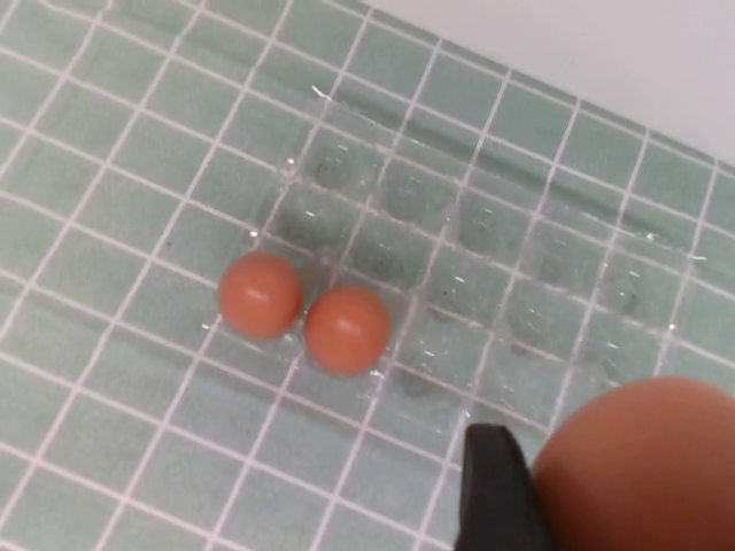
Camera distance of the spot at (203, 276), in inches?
The spot at (203, 276) is at a depth of 15.1 in.
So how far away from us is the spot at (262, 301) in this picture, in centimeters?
The spot at (262, 301) is at a depth of 32.8 cm.
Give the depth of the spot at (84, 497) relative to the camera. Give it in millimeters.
Relative to the camera, the spot at (84, 497) sits at a depth of 342 mm.
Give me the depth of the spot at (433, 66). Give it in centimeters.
Measured from the camera, the spot at (433, 66) is 44.5 cm away.
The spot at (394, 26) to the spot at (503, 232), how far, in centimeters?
Going straight from the spot at (394, 26) to the spot at (503, 232) covers 15.2 cm.
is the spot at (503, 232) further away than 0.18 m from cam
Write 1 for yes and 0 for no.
1
